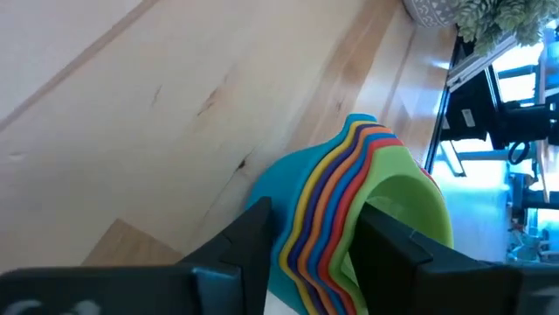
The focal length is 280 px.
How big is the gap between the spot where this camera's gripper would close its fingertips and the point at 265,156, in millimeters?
56

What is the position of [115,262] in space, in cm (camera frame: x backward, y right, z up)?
(-10.4, -6.2, -3.8)

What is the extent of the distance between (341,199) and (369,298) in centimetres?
3.0

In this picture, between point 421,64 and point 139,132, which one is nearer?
point 139,132

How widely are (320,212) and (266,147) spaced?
72mm

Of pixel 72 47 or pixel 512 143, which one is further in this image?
pixel 512 143

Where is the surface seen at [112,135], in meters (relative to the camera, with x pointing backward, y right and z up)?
(-0.104, -0.063, 0.009)

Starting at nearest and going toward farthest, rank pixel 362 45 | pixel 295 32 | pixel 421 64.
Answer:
pixel 295 32 < pixel 362 45 < pixel 421 64

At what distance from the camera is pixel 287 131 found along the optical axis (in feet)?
0.555

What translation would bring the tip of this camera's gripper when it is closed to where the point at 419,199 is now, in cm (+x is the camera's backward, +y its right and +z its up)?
(-0.8, 4.7, 0.3)

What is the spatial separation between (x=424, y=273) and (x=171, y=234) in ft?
0.324

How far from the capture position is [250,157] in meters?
0.149

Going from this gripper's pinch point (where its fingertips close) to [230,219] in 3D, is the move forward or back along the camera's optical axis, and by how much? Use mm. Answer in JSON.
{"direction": "forward", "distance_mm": 31}

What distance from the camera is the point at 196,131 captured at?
0.128 metres

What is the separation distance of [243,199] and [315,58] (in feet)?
0.348

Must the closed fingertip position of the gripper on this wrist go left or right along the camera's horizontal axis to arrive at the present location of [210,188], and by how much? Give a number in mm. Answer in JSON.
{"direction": "left", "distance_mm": 44}

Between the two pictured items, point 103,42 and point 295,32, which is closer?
point 103,42

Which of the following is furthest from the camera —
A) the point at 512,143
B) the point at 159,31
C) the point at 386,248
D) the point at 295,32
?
the point at 512,143

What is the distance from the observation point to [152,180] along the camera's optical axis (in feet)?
0.374

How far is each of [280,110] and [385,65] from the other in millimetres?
147

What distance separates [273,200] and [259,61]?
8.2cm

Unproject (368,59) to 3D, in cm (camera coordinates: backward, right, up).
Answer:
(-23.8, 7.3, 8.5)

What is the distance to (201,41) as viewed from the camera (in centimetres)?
12.9

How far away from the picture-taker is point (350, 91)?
8.56 inches

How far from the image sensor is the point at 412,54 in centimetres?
30.6

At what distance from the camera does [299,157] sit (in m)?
0.118

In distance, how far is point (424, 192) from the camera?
11.5 centimetres
